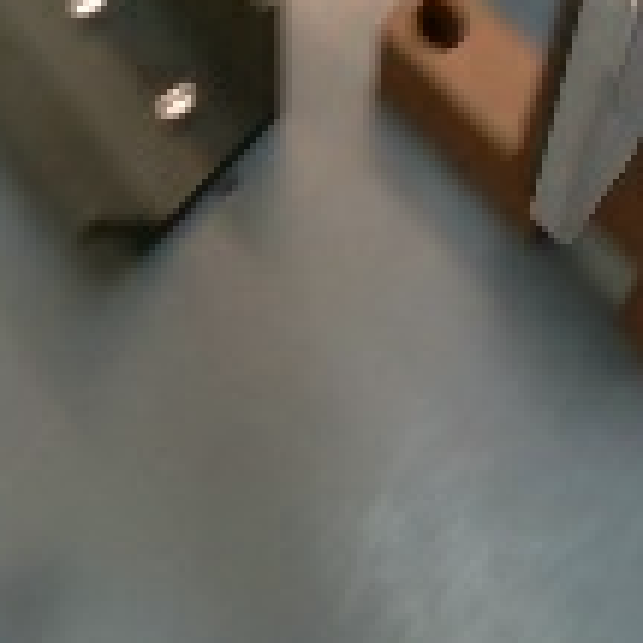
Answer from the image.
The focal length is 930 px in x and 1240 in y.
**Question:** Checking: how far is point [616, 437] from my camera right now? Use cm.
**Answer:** about 30.1 cm

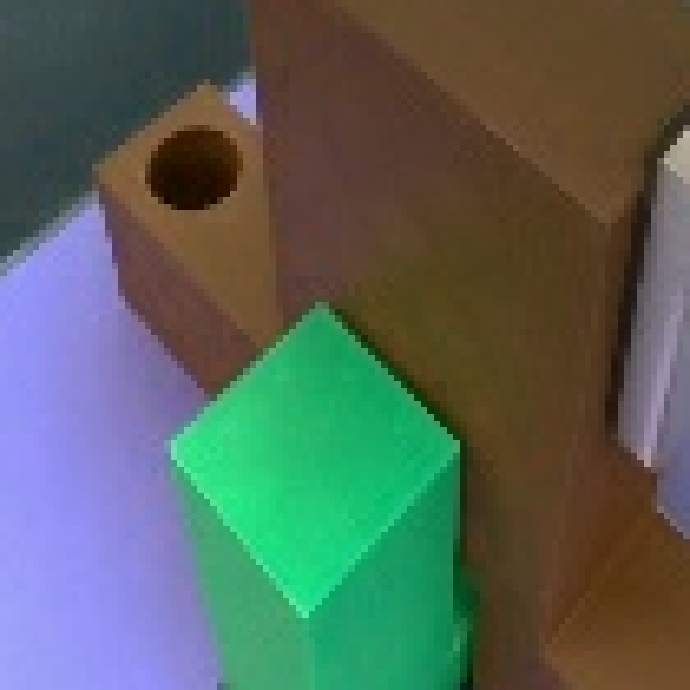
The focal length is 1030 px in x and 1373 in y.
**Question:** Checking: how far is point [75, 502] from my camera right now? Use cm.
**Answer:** about 20.9 cm

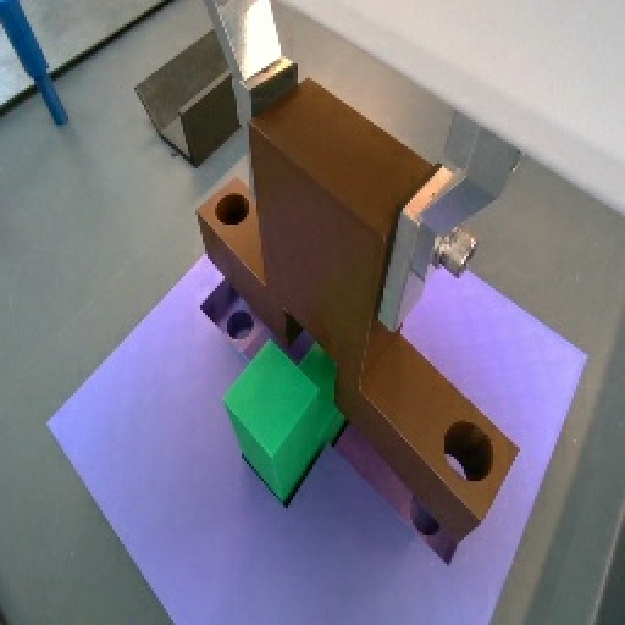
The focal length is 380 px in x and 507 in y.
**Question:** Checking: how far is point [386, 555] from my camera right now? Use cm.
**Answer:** about 18.7 cm

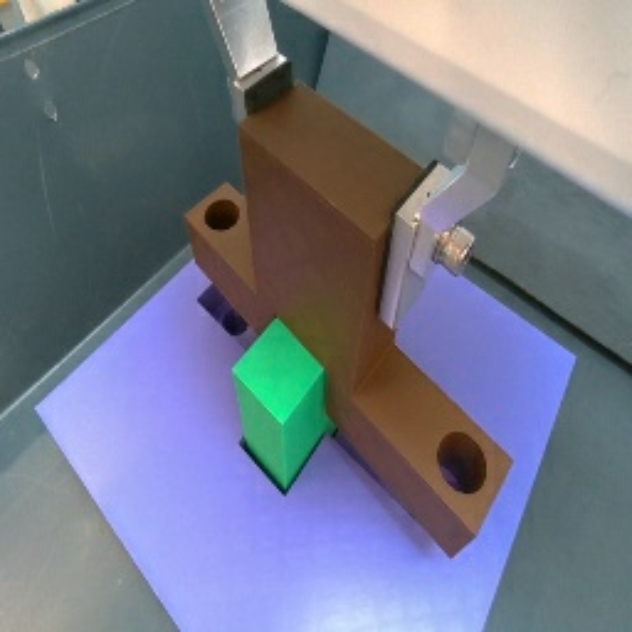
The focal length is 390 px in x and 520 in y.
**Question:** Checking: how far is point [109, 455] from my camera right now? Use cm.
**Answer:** about 20.0 cm

